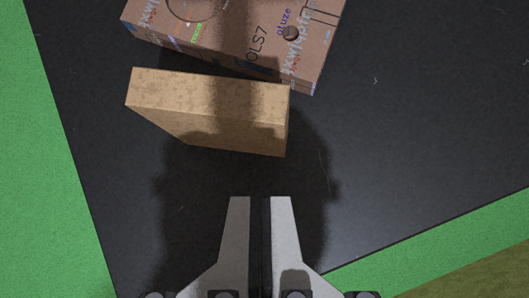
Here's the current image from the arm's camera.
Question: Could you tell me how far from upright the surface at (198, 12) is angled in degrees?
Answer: 90 degrees

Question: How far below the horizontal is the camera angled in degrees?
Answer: 80 degrees

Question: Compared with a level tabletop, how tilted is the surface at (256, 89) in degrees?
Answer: 0 degrees

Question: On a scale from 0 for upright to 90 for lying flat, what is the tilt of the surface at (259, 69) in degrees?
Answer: 1 degree

